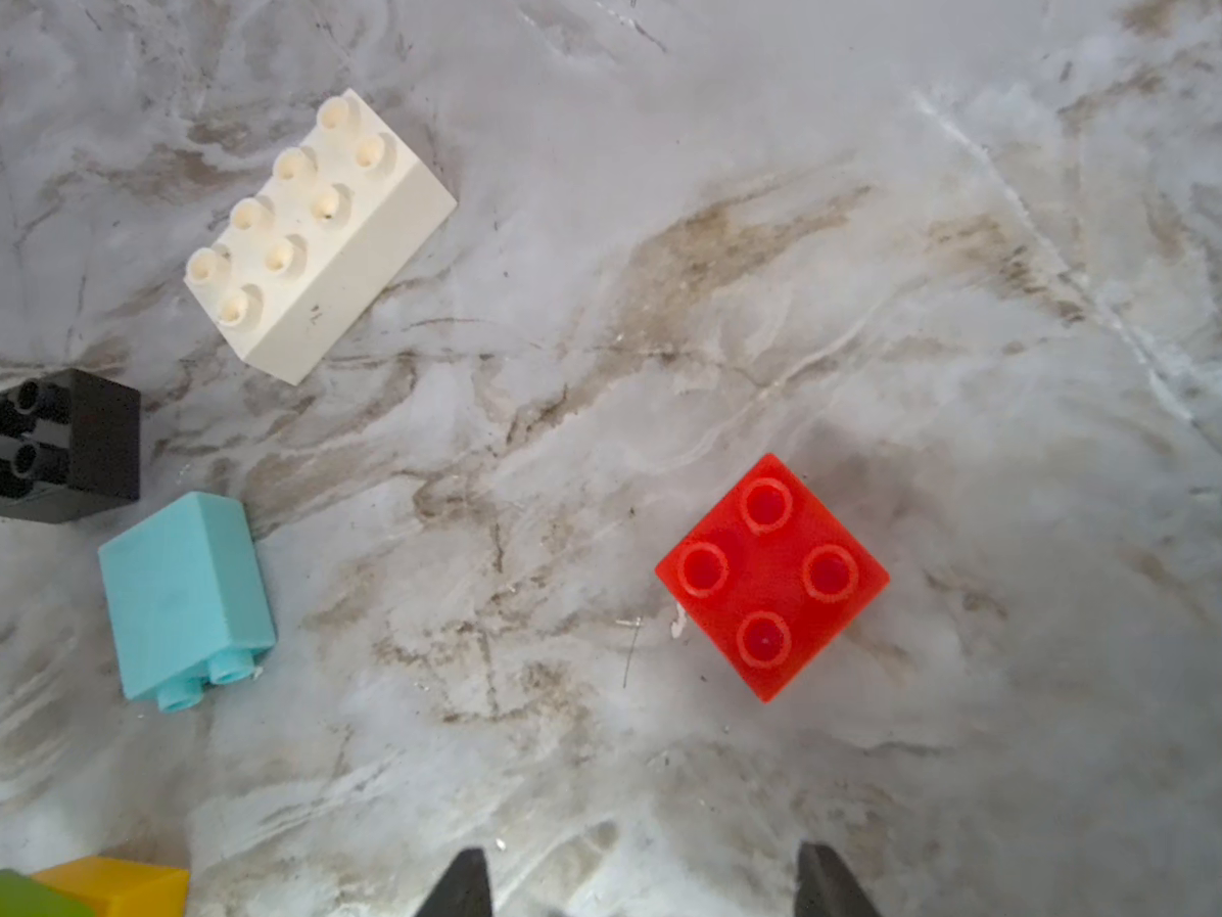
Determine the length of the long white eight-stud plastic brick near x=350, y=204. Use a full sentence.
End to end, the long white eight-stud plastic brick near x=350, y=204 spans about 62 millimeters.
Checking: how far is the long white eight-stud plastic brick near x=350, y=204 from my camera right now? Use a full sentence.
The long white eight-stud plastic brick near x=350, y=204 lies at roughly 168 millimeters from the camera.
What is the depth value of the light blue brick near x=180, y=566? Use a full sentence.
The estimated depth of the light blue brick near x=180, y=566 from the camera is 167 millimeters.
